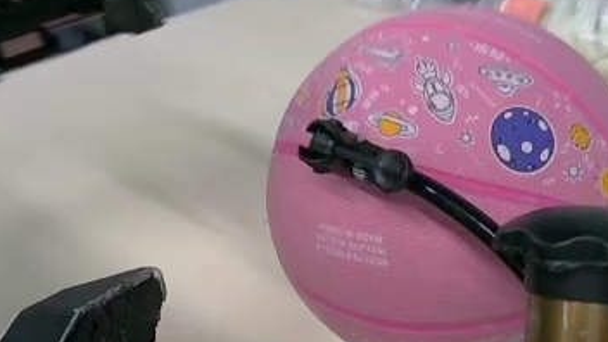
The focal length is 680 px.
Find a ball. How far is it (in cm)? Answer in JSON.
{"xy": [496, 111], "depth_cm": 25.8}
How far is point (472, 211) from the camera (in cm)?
23.1
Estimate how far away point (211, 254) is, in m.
0.45
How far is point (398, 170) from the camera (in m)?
0.23
